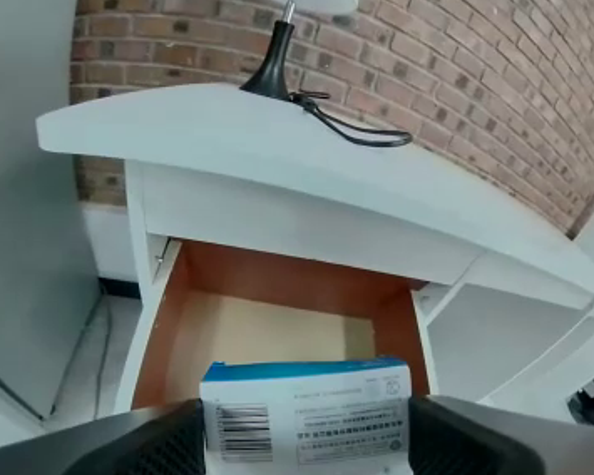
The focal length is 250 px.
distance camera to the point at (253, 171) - 10.8cm
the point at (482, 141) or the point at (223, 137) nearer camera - the point at (223, 137)
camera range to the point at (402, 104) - 65.9cm
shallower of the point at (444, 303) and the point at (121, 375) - the point at (444, 303)
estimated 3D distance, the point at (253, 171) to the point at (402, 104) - 72.4cm
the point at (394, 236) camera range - 20.6cm
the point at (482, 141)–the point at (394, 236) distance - 82.5cm
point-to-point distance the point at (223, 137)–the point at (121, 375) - 81.8cm
